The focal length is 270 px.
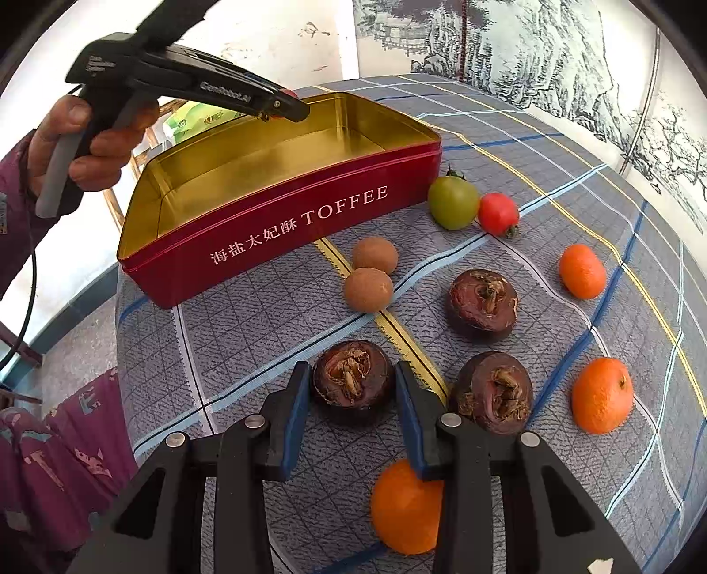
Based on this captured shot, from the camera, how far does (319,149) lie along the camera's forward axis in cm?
25.7

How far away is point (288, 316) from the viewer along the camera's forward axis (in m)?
0.15

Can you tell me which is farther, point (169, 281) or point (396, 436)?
point (169, 281)

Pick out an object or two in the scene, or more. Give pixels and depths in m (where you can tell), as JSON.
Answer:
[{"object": "orange", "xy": [404, 508], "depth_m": 0.070}, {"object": "red toffee tin", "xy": [283, 221], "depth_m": 0.154}, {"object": "plaid-clothed counter", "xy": [575, 186]}, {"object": "dark water chestnut", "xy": [351, 380]}]

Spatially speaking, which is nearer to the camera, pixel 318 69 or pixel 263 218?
pixel 263 218

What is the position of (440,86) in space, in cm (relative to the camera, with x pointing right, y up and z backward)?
(19.6, 47.3, -44.1)

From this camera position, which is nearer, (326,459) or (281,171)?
(326,459)

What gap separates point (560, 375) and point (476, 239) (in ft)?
0.35

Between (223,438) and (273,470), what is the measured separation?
18 mm

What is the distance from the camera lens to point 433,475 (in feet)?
0.20

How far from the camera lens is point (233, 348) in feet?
0.46

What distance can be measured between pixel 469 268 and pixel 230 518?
16.9 centimetres

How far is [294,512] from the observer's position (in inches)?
3.62

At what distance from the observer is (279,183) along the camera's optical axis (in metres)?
0.13

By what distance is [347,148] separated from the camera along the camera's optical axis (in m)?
0.26

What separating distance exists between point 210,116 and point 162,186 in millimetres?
161

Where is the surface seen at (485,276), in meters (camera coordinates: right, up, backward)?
(0.070, 0.012, -0.130)

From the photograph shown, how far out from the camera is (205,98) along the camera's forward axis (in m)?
0.10
